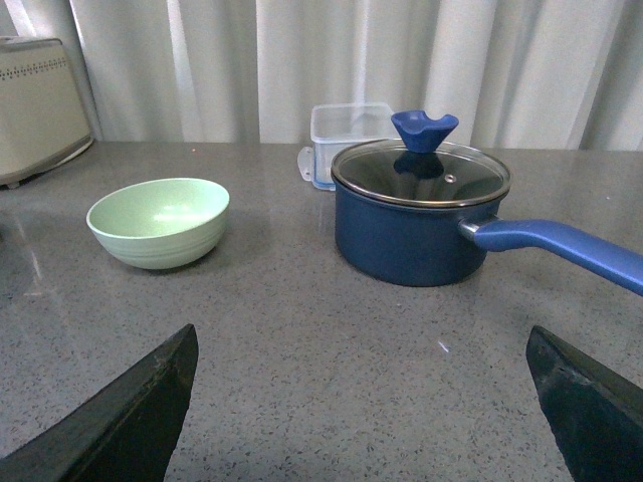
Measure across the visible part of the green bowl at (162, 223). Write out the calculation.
Real size ≈ 12.6 cm
Edge pixels: (87, 223), (226, 223)
Apparent size = 226 - 87 = 139 px
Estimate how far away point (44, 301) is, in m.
0.359
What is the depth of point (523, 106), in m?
0.704
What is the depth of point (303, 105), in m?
0.732
